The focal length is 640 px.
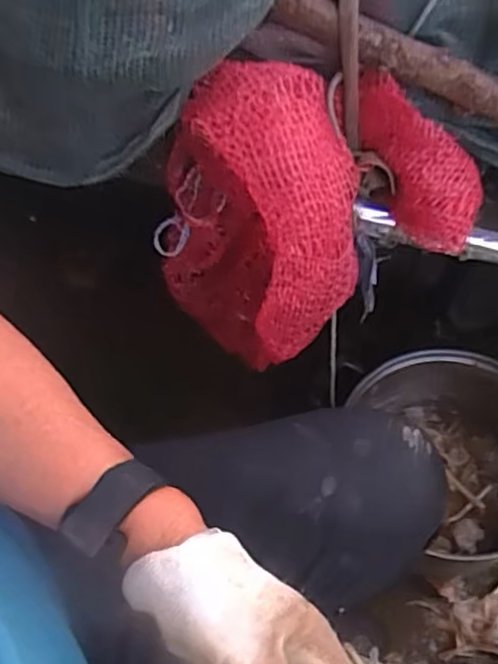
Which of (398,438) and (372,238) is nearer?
(398,438)

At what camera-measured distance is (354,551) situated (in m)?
0.40

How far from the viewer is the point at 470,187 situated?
467mm

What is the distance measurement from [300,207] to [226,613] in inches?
9.88

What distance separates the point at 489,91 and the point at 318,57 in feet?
0.38

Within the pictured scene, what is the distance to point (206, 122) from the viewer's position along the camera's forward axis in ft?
1.44

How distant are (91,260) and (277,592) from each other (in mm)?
948

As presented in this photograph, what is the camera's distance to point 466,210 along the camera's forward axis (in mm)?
470

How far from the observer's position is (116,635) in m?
0.38

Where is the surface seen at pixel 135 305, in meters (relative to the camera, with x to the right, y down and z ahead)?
(-0.195, -0.034, 1.190)

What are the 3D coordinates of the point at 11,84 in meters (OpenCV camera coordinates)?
(-0.147, -0.148, 0.465)

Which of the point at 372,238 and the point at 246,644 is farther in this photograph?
the point at 372,238

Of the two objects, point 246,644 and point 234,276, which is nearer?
point 246,644

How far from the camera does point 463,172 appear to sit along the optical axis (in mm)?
464

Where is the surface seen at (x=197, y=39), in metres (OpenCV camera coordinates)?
(-0.027, -0.162, 0.424)

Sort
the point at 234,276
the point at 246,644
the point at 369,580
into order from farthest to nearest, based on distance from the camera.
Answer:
the point at 234,276
the point at 369,580
the point at 246,644

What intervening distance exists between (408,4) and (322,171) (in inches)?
4.78

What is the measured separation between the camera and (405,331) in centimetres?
100.8

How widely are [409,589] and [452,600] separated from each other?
58mm

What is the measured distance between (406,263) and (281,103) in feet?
1.06

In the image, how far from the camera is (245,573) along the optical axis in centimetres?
29.6

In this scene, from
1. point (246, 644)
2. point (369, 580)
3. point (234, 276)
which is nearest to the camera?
point (246, 644)

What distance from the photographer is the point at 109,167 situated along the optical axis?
0.49m
